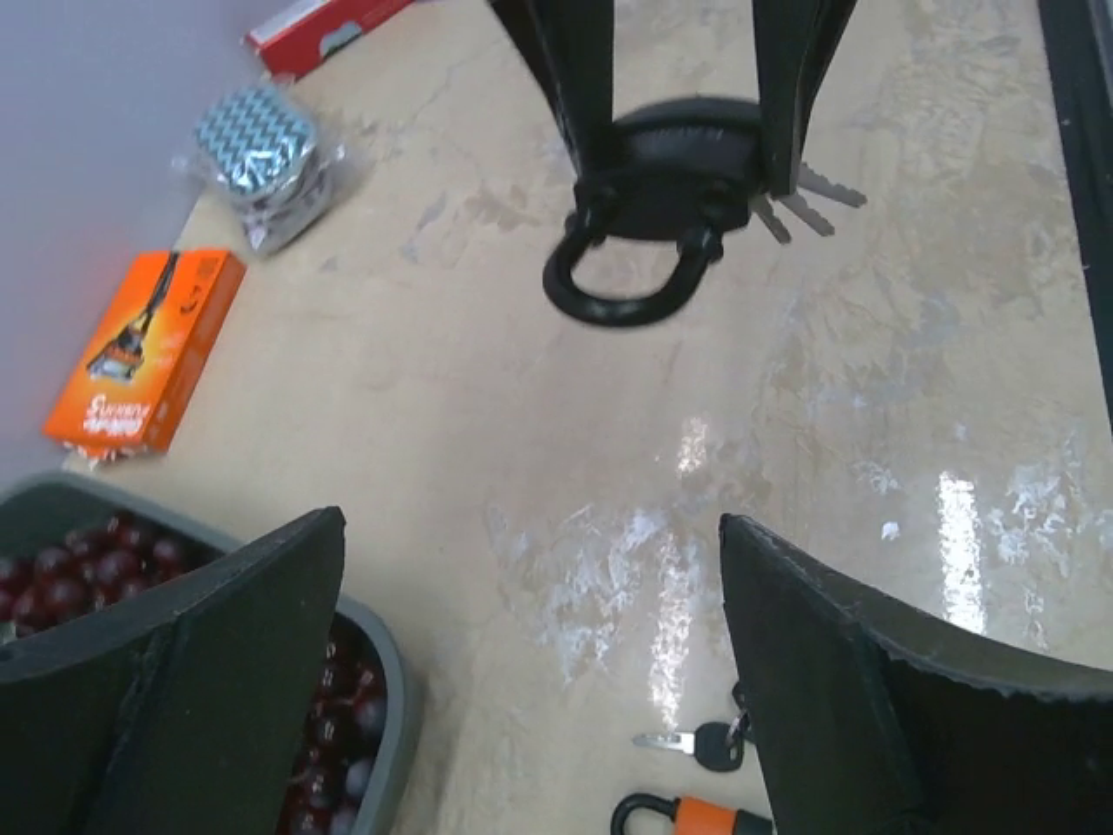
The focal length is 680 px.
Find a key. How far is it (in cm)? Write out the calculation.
Pixel: (713, 747)
Edge pixels: (647, 747), (743, 747)
Span in the image = 743 − 647 = 96 px
True span ≈ 4.7 cm
Distance = focal length × true span ÷ span in the image = 680 × 4.7 ÷ 96 = 33.3 cm
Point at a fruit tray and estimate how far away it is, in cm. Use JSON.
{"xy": [53, 512], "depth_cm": 45.2}
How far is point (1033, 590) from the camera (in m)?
0.326
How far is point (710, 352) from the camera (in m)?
0.428
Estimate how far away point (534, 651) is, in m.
0.372
